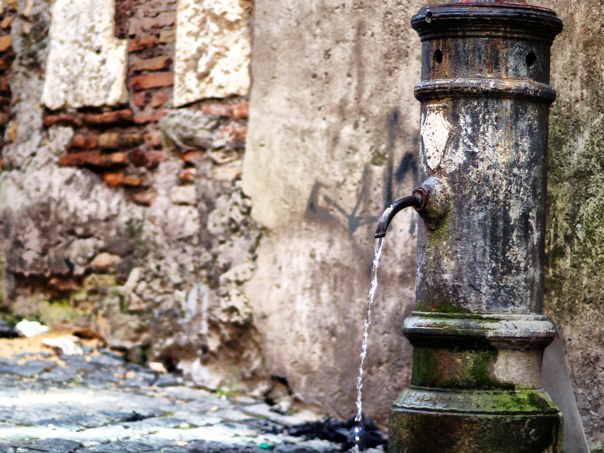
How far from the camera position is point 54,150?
10.2 meters

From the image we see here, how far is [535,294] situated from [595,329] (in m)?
0.48

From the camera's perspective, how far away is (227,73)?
8866 mm

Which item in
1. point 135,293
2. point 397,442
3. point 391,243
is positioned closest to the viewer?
point 397,442

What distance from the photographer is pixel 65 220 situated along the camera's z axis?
1005 centimetres

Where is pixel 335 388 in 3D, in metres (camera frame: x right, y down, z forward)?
(0.14, 0.71, 8.05)

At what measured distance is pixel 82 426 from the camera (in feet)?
23.9

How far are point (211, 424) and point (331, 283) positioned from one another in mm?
842

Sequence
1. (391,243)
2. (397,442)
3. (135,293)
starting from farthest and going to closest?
(135,293), (391,243), (397,442)

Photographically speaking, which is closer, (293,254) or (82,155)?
(293,254)

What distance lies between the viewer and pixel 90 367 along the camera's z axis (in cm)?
922

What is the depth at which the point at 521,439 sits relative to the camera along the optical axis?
576 centimetres

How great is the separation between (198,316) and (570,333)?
280 centimetres

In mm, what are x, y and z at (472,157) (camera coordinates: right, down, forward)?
(554, -225, 5987)

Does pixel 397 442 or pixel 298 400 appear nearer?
pixel 397 442

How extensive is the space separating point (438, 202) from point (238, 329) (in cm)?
283

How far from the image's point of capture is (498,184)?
5.98m

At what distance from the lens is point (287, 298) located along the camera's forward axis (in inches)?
329

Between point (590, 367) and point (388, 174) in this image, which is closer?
point (590, 367)

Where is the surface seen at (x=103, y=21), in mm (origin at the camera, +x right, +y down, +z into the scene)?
(-1054, -1088, 9835)

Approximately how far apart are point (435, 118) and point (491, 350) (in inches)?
31.6

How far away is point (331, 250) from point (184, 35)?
1669 mm

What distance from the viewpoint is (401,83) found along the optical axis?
7.68 metres
